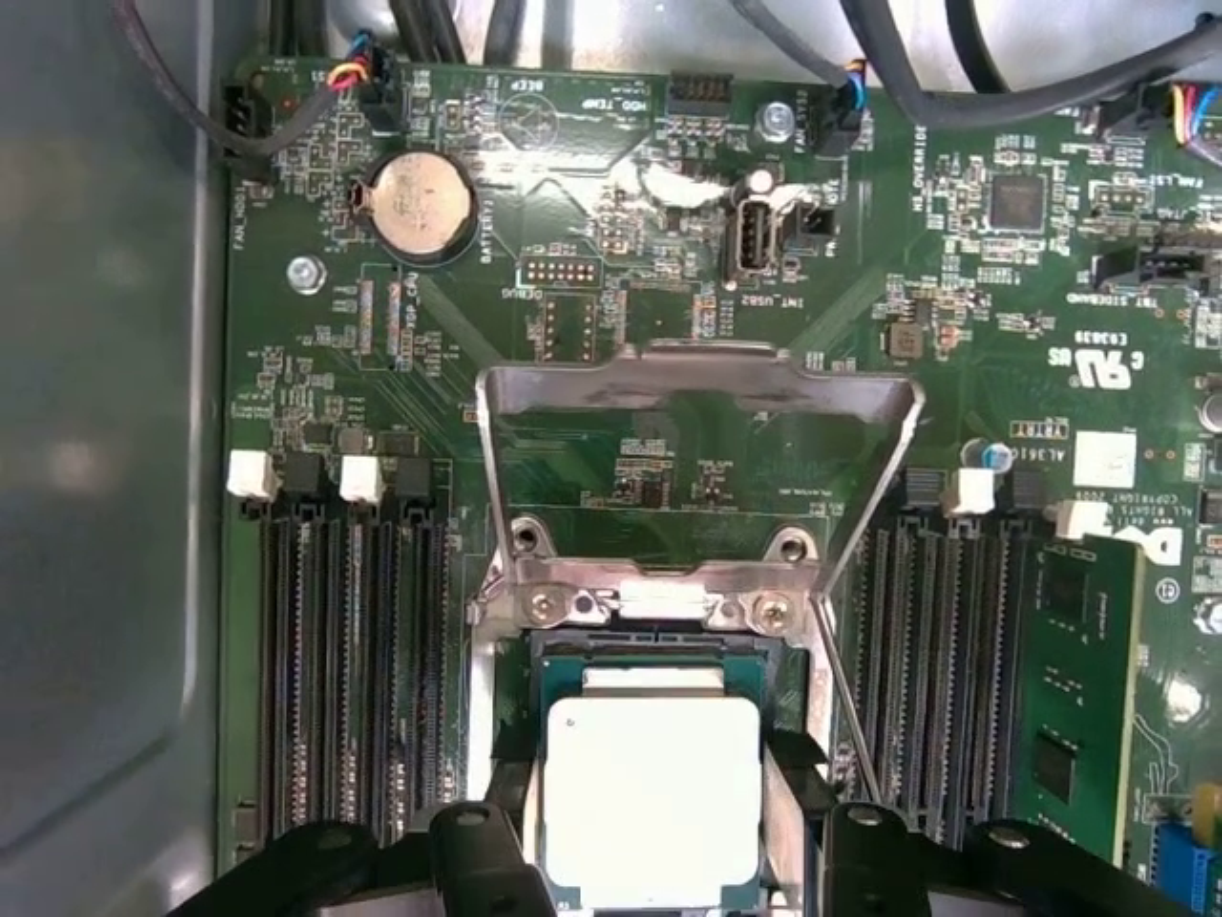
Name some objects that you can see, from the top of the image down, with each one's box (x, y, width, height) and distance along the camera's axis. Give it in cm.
black cable: [840, 0, 382, 130]; 14.8 cm
black cable: [945, 0, 65, 94]; 16.0 cm
black cable: [111, 0, 227, 157]; 13.9 cm
green motherboard: [218, 65, 1004, 812]; 15.3 cm
black RAM slot: [258, 514, 34, 328]; 15.4 cm
black RAM slot: [405, 518, 44, 298]; 15.7 cm
black RAM slot: [340, 518, 34, 305]; 15.8 cm
black RAM slot: [876, 520, 42, 286]; 16.0 cm
black RAM slot: [313, 520, 35, 300]; 15.6 cm
black RAM slot: [989, 522, 48, 296]; 15.6 cm
black RAM slot: [943, 523, 48, 325]; 15.7 cm
black RAM slot: [363, 523, 38, 319]; 15.5 cm
black RAM slot: [901, 527, 44, 296]; 16.0 cm
black RAM slot: [922, 537, 40, 304]; 15.8 cm

